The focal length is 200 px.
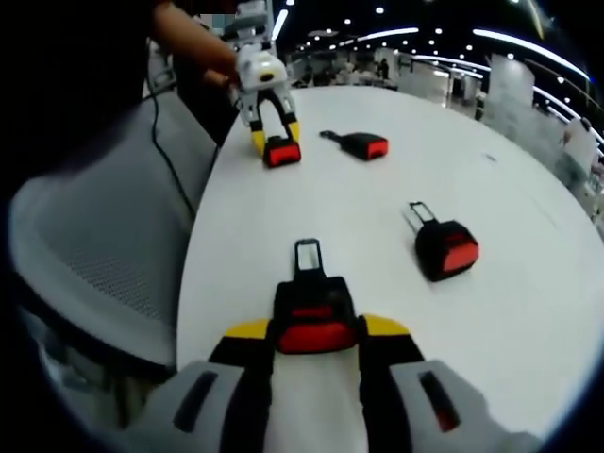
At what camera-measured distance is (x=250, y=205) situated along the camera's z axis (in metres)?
0.23

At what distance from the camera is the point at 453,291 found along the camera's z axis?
0.416ft

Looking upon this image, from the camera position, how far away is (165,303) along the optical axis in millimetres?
140

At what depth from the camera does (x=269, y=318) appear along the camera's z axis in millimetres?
130

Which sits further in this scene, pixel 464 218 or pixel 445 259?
pixel 464 218

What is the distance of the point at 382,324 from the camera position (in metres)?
0.09

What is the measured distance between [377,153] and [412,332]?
0.829ft

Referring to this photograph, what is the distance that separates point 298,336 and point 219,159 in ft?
1.17

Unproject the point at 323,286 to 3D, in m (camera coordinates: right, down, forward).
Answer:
(0.010, 0.035, 0.125)

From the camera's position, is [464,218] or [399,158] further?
[399,158]

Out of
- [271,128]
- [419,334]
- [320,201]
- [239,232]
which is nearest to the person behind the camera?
[419,334]

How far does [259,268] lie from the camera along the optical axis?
16.2 centimetres

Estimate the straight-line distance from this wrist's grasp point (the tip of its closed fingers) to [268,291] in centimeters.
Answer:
4.3

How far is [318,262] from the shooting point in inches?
6.20

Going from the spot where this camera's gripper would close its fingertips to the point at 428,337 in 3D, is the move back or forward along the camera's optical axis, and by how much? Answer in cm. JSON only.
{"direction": "back", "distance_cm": 1.9}

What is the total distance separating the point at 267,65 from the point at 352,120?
11.81 inches

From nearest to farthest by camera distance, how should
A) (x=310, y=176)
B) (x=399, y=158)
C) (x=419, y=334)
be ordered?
1. (x=419, y=334)
2. (x=310, y=176)
3. (x=399, y=158)

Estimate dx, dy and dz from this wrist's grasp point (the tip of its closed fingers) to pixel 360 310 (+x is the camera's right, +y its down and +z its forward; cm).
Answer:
(3.3, -0.6, 0.3)

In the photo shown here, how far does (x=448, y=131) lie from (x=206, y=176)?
64.5 centimetres

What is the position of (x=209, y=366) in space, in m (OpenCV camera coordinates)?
(-0.037, 0.051, 0.055)

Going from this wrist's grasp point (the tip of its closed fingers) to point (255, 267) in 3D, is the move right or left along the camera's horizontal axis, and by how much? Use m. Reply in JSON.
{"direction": "left", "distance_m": 0.048}

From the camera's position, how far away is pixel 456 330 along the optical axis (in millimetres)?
104

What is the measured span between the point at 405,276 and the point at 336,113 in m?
0.55

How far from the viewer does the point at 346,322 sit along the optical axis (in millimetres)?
101

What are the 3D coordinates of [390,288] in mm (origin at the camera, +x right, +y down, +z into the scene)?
(63, 43, 138)

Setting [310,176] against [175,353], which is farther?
[310,176]

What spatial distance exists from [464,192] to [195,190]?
0.40 meters
